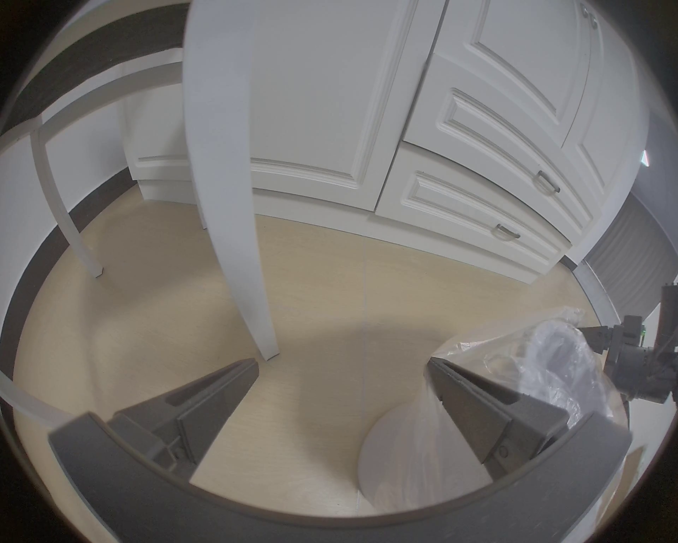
### If I'm looking through this camera, how far away is the point at (271, 339), in mm?
Its depth is about 205 millimetres.

### If I'm looking through this camera, how far away is the point at (283, 166), in mm?
Its depth is about 370 millimetres.

### If I'm looking through this camera, how far away is the point at (394, 399), in mm?
Its depth is about 250 millimetres.

### If I'm looking through this camera, how far away is the point at (186, 381), in mm?
Its depth is about 196 millimetres.

### If I'm looking through this camera, how far away is the point at (283, 200), in mm?
Its depth is about 445 millimetres.

### If I'm looking through this camera, how far away is the point at (261, 194), in mm?
Its depth is about 435 millimetres.

